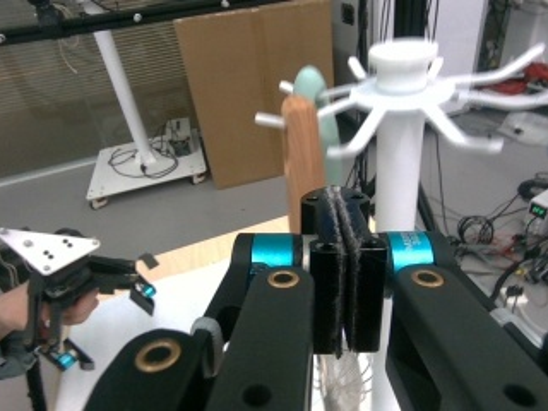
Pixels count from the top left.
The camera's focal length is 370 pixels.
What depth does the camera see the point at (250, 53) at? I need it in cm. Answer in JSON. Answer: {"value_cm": 180.3}
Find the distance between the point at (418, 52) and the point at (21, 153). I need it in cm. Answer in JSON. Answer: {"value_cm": 291.5}
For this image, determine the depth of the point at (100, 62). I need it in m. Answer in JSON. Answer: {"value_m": 2.347}
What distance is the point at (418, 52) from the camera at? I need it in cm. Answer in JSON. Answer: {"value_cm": 13.3}
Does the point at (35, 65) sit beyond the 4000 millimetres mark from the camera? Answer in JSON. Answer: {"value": false}
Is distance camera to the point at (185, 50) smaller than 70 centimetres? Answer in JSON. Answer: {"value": false}
